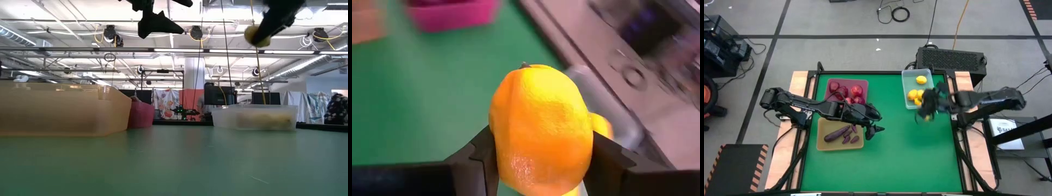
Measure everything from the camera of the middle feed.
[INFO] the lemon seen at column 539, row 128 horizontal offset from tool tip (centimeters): left 0.5
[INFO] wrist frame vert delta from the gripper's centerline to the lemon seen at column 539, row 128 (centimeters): up 1.8
